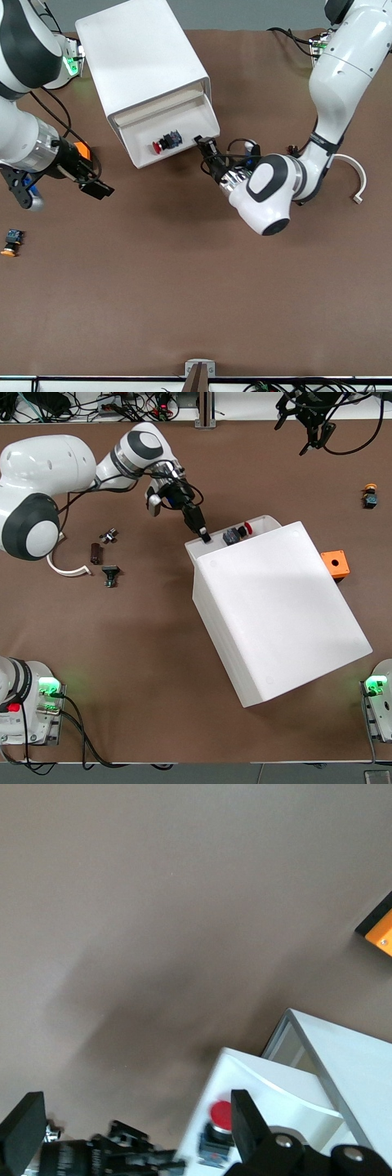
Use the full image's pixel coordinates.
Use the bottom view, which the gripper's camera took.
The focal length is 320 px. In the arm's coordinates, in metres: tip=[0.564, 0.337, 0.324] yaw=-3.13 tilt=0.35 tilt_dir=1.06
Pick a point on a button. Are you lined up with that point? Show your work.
Button: at (221, 1115)
Where the gripper would land: (189, 931)
Error right in the image ≈ 0.057 m
Error up in the image ≈ -0.175 m
Image right, in the arm's axes = (cos(yaw), sin(yaw)) = (cos(-3.13), sin(-3.13)) = (-1.000, -0.012)
Image up, in the arm's axes = (-sin(yaw), cos(yaw)) = (0.012, -1.000)
Move = error right × image right + error up × image up = 0.057 × (-1.000, -0.012) + (-0.175) × (0.012, -1.000) = (-0.059, 0.174) m
New position = tip + move = (0.564, 0.337) + (-0.059, 0.174) = (0.505, 0.511) m
Distance to move = √((-0.059)² + 0.174²) = 0.184 m
Lined up (within 0.02 m)? 0.184 ≥ 0.02, so no
